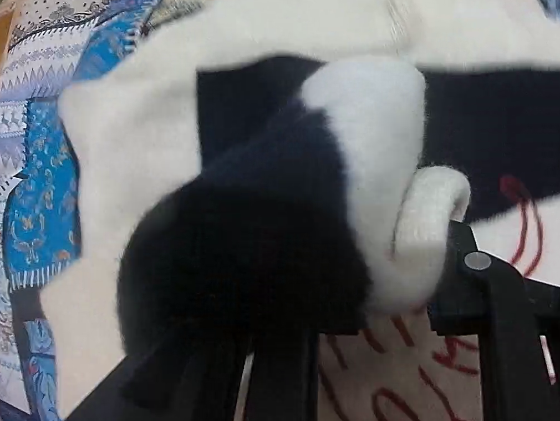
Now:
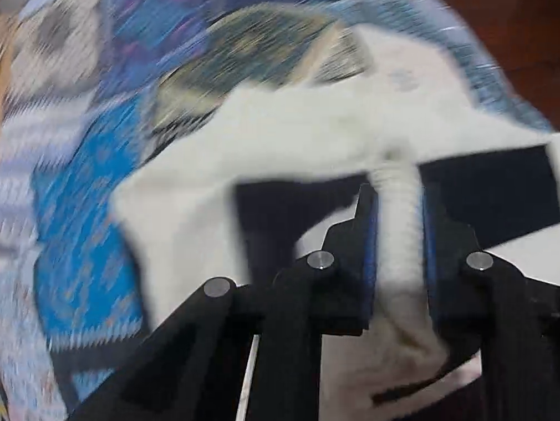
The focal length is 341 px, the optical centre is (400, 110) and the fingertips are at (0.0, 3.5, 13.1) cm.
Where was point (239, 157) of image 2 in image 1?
[232, 46]
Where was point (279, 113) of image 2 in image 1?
out of view
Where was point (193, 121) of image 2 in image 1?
[187, 14]
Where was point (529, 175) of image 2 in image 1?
out of view
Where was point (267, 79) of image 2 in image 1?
out of view
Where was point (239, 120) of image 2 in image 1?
[242, 4]
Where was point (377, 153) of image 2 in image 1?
[404, 42]
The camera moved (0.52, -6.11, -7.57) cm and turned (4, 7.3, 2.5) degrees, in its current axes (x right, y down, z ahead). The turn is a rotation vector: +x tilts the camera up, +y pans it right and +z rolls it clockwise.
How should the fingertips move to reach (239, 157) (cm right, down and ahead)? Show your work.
Match in image 1: (232, 46)
Lens distortion: too large to triangulate
Depth by eye ≈ 24.9 cm
Right of the camera ≈ -12.8 cm
Down from the camera ≈ 3.8 cm
Offset = (right, down, depth) - fingertips = (-12.8, 3.8, 24.9) - (0.0, 3.5, 13.1) = (-12.8, 0.3, 11.8) cm
Between the fingers? no
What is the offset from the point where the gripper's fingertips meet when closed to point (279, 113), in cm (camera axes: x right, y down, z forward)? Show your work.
Match in image 1: out of view, so can't triangulate
Depth by eye ≈ 28.4 cm
Right of the camera ≈ -10.5 cm
Down from the camera ≈ 0.3 cm
Offset = (right, down, depth) - fingertips = (-10.5, 0.3, 28.4) - (0.0, 3.5, 13.1) = (-10.5, -3.2, 15.3) cm
Between the fingers? no
